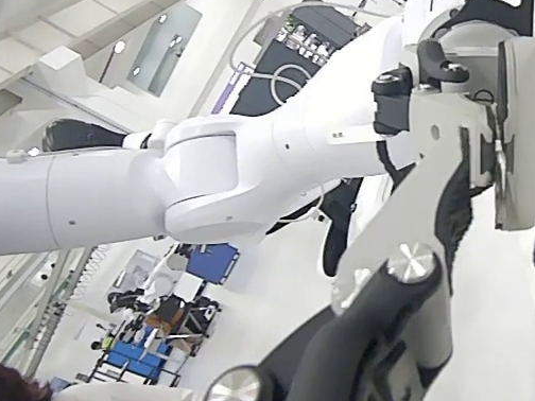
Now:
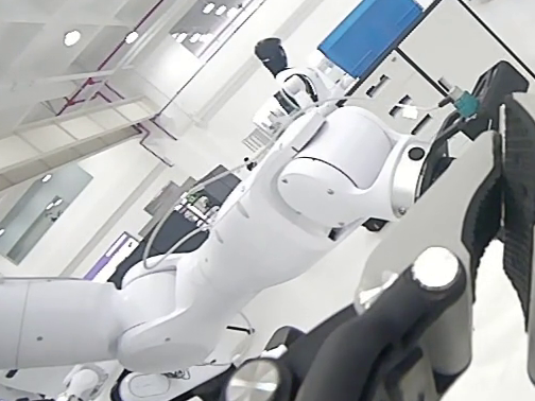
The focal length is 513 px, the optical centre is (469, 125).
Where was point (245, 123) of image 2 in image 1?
out of view
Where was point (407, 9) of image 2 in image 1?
out of view
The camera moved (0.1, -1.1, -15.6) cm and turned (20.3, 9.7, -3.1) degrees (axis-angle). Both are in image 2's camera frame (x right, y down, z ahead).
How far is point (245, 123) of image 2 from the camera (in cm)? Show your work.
Match in image 1: out of view, so can't triangulate
Depth by eye ≈ 575.7 cm
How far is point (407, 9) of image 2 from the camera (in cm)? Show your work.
Match in image 1: out of view, so can't triangulate
Depth by eye ≈ 222.4 cm
